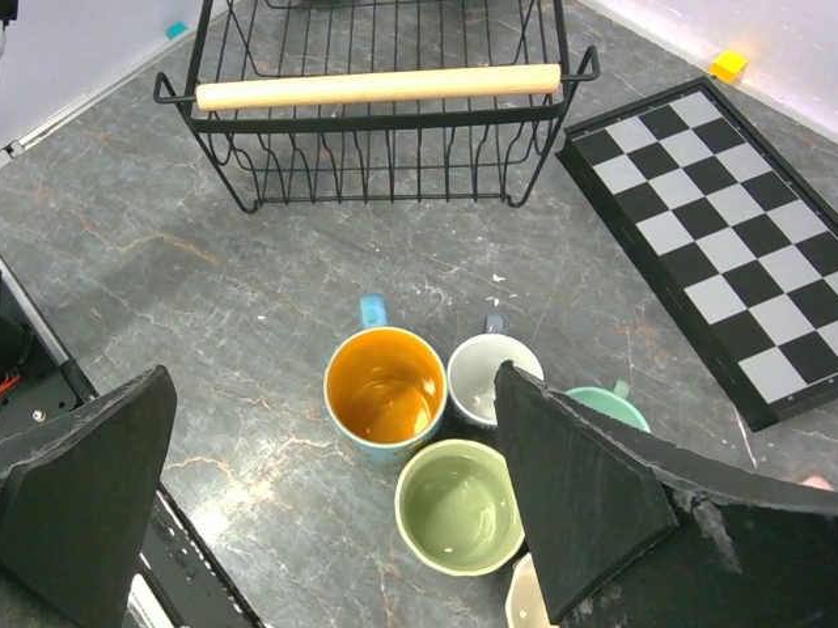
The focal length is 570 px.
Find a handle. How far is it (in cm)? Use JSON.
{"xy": [506, 79], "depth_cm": 37.3}
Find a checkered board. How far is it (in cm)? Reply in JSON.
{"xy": [775, 288], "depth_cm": 46.5}
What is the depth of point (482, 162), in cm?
59.0
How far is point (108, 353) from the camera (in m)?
0.54
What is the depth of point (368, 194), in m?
0.59
